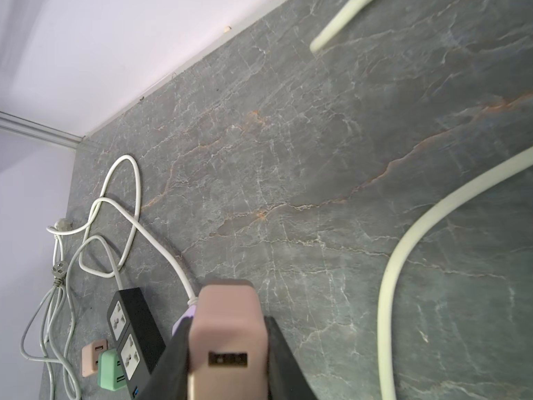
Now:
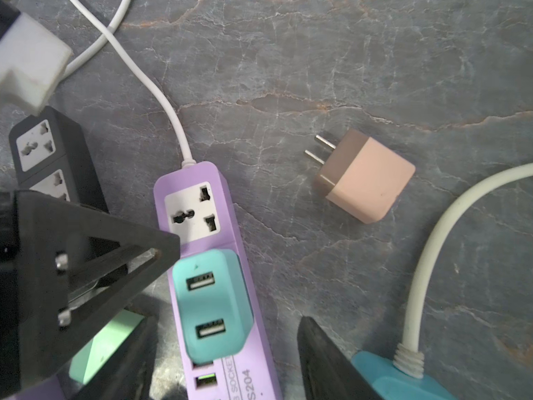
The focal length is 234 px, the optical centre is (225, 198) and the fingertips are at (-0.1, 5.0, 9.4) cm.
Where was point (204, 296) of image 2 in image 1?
out of view
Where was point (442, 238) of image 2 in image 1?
[388, 307]
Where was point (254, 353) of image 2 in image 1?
out of view
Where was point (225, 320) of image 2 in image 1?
out of view
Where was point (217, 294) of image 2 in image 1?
out of view
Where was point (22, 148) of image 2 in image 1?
[113, 324]
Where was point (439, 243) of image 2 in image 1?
[387, 313]
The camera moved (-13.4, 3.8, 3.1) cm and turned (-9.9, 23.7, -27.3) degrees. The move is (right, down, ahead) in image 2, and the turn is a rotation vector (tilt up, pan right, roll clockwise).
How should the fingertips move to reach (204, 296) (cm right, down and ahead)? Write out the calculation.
In image 1: out of view, so can't triangulate
Estimated depth ≈ 9.9 cm
Right of the camera ≈ -0.9 cm
Down from the camera ≈ 3.9 cm
From the fingertips = (right, down, depth) − fingertips = (-0.9, 3.9, 9.9) − (-0.1, 5.0, 9.4) = (-0.8, -1.1, 0.5) cm
Is that point where the fingertips would close? maybe
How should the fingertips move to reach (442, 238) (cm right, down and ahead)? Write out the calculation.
In image 1: (388, 307)
Lens distortion: small
With the camera's turn undone = (388, 307) rotated by (9.9, -23.7, 27.3) degrees = (224, 281)
Shift in x = 224 − 442 = -218 px
Pixels from centre = 224 − 225 = -1 px
Depth = (focal length × move right − pixels from centre × move ahead) ÷ shift = (234 × (-13.4) − (-1) × 3.1) ÷ (-218) = (-3135.6 − (-3.1)) ÷ (-218) = -3132.5 ÷ (-218) = 14.4 cm
Right of the camera = (x − centre x) × depth ÷ focal length = (442 − 225) × 14.4 ÷ 234 = 13.4 cm
Down from the camera = (y − centre y) × depth ÷ focal length = (238 − 198) × 14.4 ÷ 234 = 2.5 cm
From the fingertips = (right, down, depth) − fingertips = (13.4, 2.5, 14.4) − (-0.1, 5.0, 9.4) = (13.5, -2.5, 5.0) cm
Is that point where the fingertips would close? no
